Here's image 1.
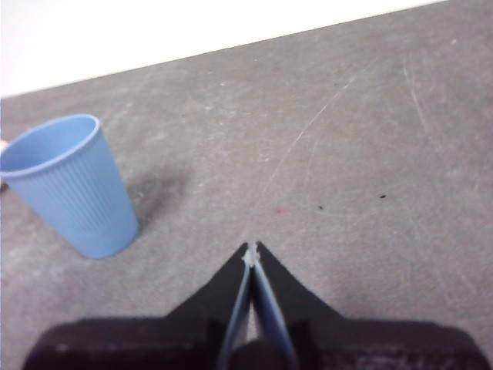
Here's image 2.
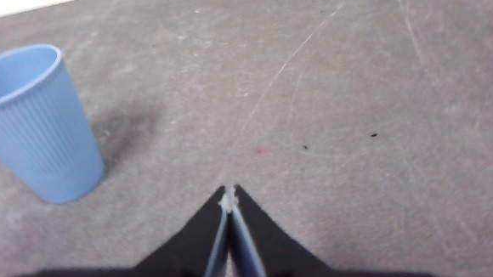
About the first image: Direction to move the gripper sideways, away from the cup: right.
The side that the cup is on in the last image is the left.
